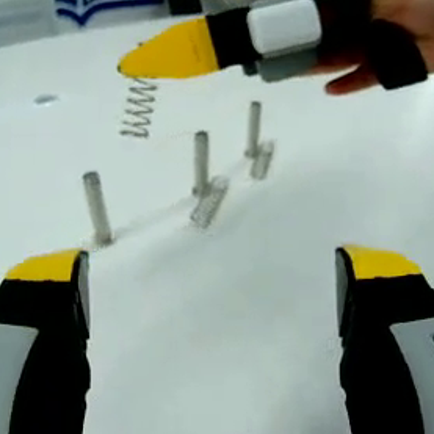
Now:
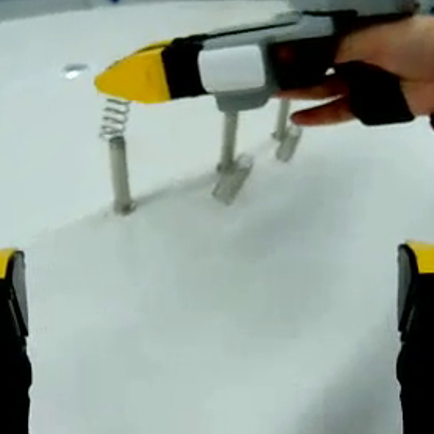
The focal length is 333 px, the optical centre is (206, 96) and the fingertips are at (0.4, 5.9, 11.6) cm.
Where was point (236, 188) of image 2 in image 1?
[214, 209]
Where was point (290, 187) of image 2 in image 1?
[267, 203]
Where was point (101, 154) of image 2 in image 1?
[78, 187]
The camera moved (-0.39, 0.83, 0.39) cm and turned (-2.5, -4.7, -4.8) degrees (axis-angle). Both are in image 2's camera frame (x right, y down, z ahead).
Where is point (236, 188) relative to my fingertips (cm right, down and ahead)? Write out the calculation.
Match in image 1: (214, 209)
Lens distortion: small
With the camera's turn undone = (214, 209) rotated by (2.5, 4.7, 4.8) degrees = (232, 195)
Parallax in y = 195 - 188 = 7 px, too small to triangulate
Depth ~ 25.5 cm
Right of the camera ~ 2.4 cm
Down from the camera ~ 7.3 cm
Offset = (right, down, depth) - fingertips = (2.4, 7.3, 25.5) - (0.4, 5.9, 11.6) = (2.0, 1.4, 13.9) cm
If I closed now, would that point be between the fingertips? no
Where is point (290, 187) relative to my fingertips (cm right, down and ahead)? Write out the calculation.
Match in image 1: (267, 203)
Lens distortion: small
With the camera's turn undone = (267, 203) rotated by (2.5, 4.7, 4.8) degrees = (286, 195)
Parallax in y = 195 - 187 = 8 px, too small to triangulate
Depth ~ 26.4 cm
Right of the camera ~ 7.0 cm
Down from the camera ~ 7.6 cm
Offset = (right, down, depth) - fingertips = (7.0, 7.6, 26.4) - (0.4, 5.9, 11.6) = (6.6, 1.7, 14.8) cm
If I closed now, would that point be between the fingertips? no
